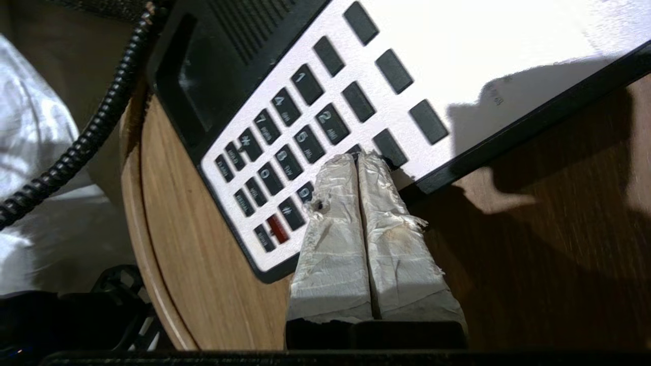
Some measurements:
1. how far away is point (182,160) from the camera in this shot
Point (182,160) sits about 24.7 centimetres away.
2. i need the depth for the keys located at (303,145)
14.2 centimetres or so.
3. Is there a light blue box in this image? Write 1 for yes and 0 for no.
0
